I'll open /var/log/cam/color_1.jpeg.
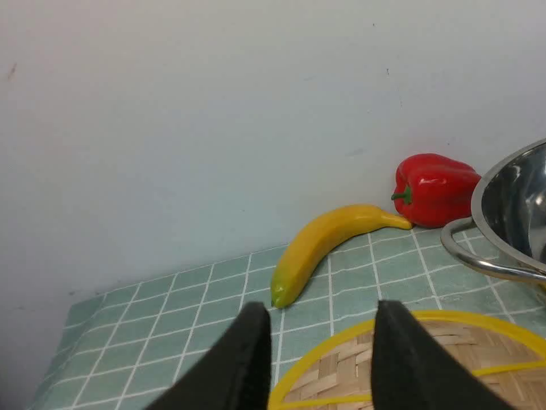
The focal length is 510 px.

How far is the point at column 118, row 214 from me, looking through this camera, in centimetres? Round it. about 57 centimetres
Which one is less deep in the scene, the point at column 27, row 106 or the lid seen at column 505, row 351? the lid seen at column 505, row 351
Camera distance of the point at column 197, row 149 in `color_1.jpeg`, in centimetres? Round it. about 54 centimetres
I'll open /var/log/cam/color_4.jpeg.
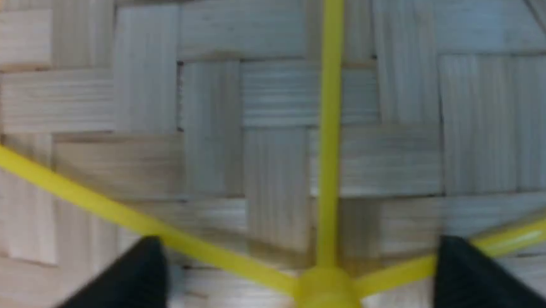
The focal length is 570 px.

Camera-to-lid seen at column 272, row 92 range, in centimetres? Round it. about 12 centimetres
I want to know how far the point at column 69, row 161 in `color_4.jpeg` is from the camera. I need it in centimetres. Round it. about 13 centimetres
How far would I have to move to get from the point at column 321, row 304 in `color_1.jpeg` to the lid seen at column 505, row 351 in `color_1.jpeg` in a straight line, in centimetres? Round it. about 18 centimetres
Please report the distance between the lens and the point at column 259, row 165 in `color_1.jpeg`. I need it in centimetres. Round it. about 55 centimetres
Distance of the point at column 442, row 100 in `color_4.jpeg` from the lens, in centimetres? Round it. about 12 centimetres
